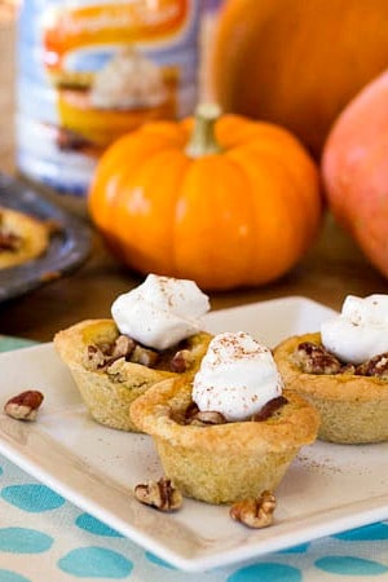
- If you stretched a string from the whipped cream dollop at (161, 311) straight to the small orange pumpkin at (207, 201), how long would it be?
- 15.7 centimeters.
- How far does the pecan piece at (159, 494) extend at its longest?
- 1.3 centimeters.
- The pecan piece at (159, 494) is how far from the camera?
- 57.1 centimeters.
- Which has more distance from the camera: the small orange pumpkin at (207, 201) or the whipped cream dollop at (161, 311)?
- The small orange pumpkin.
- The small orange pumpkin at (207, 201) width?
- 8.7 centimeters.
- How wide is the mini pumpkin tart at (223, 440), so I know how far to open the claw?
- 4.8 centimeters.
